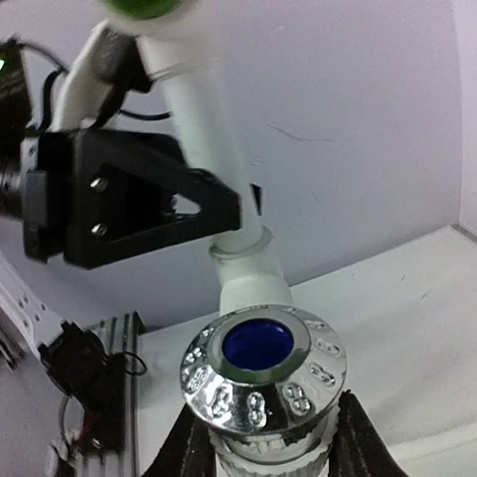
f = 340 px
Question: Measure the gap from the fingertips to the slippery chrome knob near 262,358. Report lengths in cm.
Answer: 3.1

